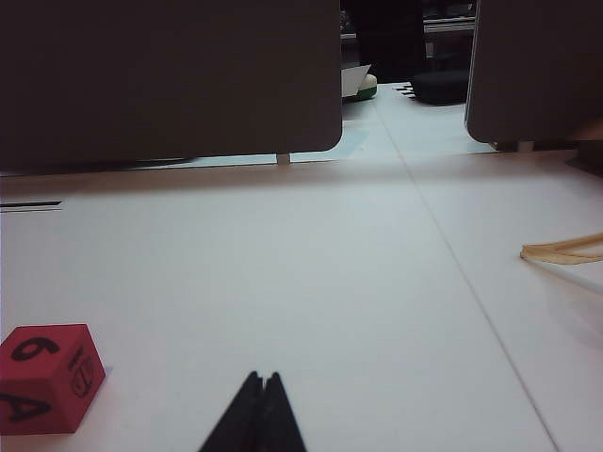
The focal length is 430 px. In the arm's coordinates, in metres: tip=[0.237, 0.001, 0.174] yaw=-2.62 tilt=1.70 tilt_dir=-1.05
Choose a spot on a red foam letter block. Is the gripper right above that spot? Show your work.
Red foam letter block: pixel (51, 367)
Going straight down, the gripper lands: below the picture
Gap right in the picture ≈ -0.157 m
Gap up in the picture ≈ 0.130 m
Picture right, in the arm's axes = (cos(yaw), sin(yaw)) = (cos(-2.62), sin(-2.62)) = (-0.867, -0.498)
Picture up, in the arm's axes = (-sin(yaw), cos(yaw)) = (0.498, -0.867)
Move = gap right × picture right + gap up × picture up = -0.157 × (-0.867, -0.498) + 0.130 × (0.498, -0.867) = (0.201, -0.035) m
Target = tip + move = (0.237, 0.001) + (0.201, -0.035) = (0.438, -0.034) m
Length of the move = √(0.201² + (-0.035)²) = 0.204 m
Lined up (within 0.02 m)? 0.204 ≥ 0.02, so no
